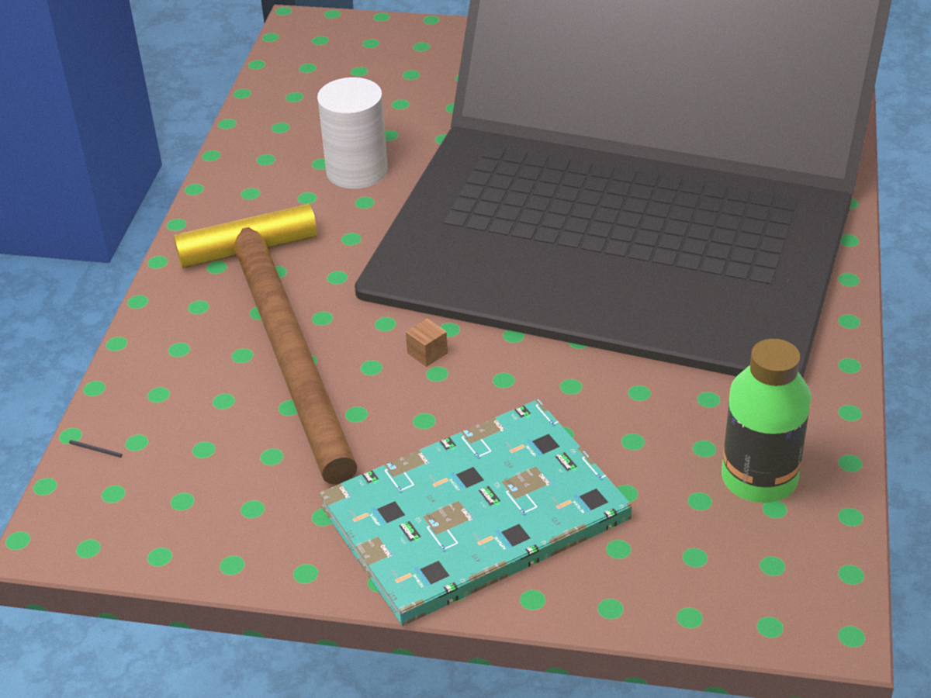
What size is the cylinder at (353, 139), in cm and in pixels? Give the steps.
True span ≈ 9.1 cm
Edge pixels: (347, 77), (359, 188)
Span in the image = √((359 - 347)² + (188 - 77)²) = 112 px
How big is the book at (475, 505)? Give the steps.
True span ≈ 17.3 cm
Edge pixels: (357, 561), (586, 453)
Span in the image = √((586 - 357)² + (561 - 453)²) = 253 px
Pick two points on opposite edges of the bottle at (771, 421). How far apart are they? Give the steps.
True span ≈ 5.0 cm
Edge pixels: (728, 415), (806, 426)
Span in the image = √((806 - 728)² + (426 - 415)²) = 79 px
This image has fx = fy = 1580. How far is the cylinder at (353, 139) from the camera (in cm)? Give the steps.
Depth = focal length · true span / span in the image = 1580 · 9.1 / 112 = 128.4 cm
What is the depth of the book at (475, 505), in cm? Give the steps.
Depth = focal length · true span / span in the image = 1580 · 17.3 / 253 = 108.0 cm
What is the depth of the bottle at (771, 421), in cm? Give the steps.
Depth = focal length · true span / span in the image = 1580 · 5.0 / 79 = 100.0 cm
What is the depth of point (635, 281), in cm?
119.9
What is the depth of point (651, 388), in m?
1.129
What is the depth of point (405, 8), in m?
2.874
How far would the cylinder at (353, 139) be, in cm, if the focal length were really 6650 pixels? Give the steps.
Depth = focal length · true span / span in the image = 6650 · 9.1 / 112 = 540.3 cm
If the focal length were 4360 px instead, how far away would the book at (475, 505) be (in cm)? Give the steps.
Depth = focal length · true span / span in the image = 4360 · 17.3 / 253 = 298.1 cm
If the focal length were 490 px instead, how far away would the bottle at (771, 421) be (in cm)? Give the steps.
Depth = focal length · true span / span in the image = 490 · 5.0 / 79 = 31.0 cm
